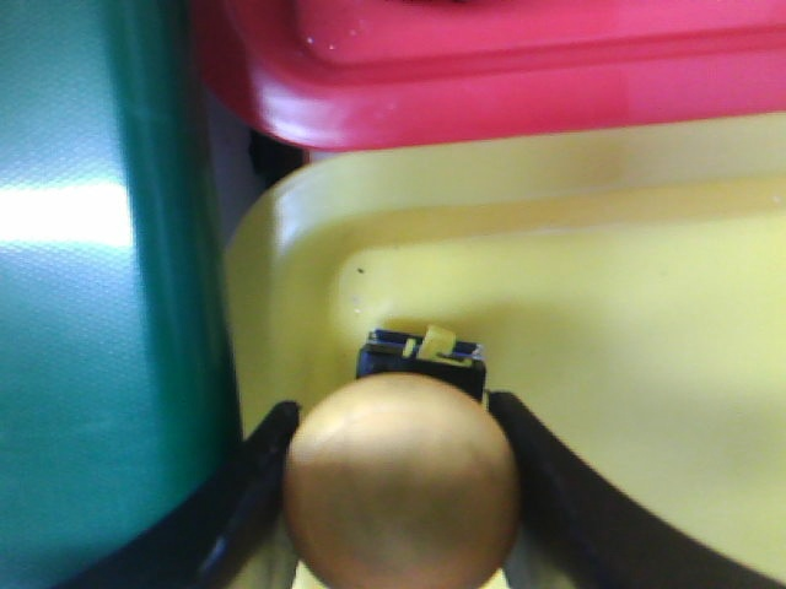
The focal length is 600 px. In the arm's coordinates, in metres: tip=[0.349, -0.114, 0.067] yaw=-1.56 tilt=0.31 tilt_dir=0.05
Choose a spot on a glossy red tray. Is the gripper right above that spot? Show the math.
Glossy red tray: pixel (326, 74)
Spot straight below the gripper: (400, 444)
Offset right in the image ≈ -0.016 m
Offset up in the image ≈ 0.081 m
Image right, in the arm's axes = (cos(yaw), sin(yaw)) = (cos(-1.56), sin(-1.56)) = (0.011, -1.000)
Image up, in the arm's axes = (-sin(yaw), cos(yaw)) = (1.000, 0.011)
Move = offset right × image right + offset up × image up = -0.016 × (0.011, -1.000) + 0.081 × (1.000, 0.011) = (0.081, 0.017) m
New position = tip + move = (0.349, -0.114) + (0.081, 0.017) = (0.430, -0.097) m
Length of the move = √(0.081² + 0.017²) = 0.083 m
Lined up (within 0.02 m)? 0.083 ≥ 0.02, so no
